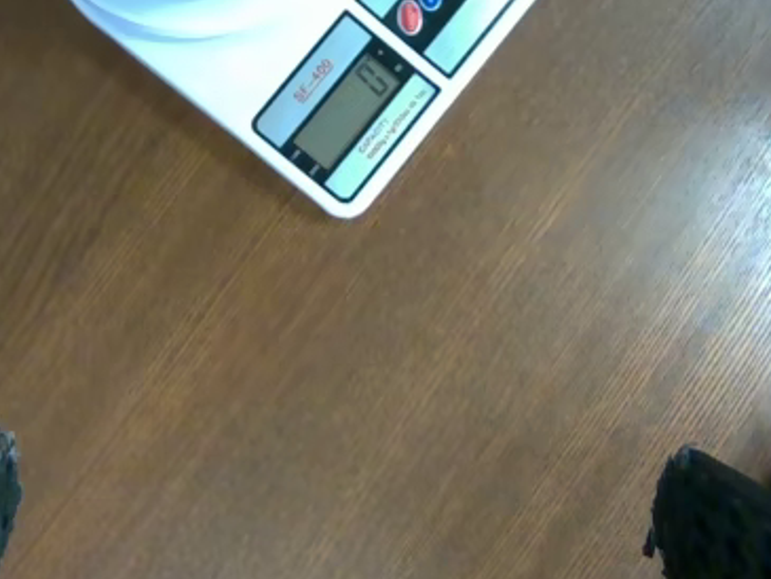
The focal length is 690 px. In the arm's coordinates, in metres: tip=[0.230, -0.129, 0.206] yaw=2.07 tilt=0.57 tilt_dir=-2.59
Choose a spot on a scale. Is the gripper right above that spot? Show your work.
Scale: at (379, 58)
Going straight down, the gripper lands at: (360, 370)
Offset right in the image ≈ 0.009 m
Offset up in the image ≈ 0.138 m
Image right, in the arm's axes = (cos(yaw), sin(yaw)) = (cos(2.07), sin(2.07)) = (-0.479, 0.878)
Image up, in the arm's axes = (-sin(yaw), cos(yaw)) = (-0.878, -0.479)
Move = offset right · image right + offset up · image up = 0.009 · (-0.479, 0.878) + 0.138 · (-0.878, -0.479) = (-0.125, -0.058) m
New position = tip + move = (0.230, -0.129) + (-0.125, -0.058) = (0.105, -0.187) m
Length of the move = √((-0.125)² + (-0.058)²) = 0.138 m
Lined up (within 0.02 m)? 0.138 ≥ 0.02, so no
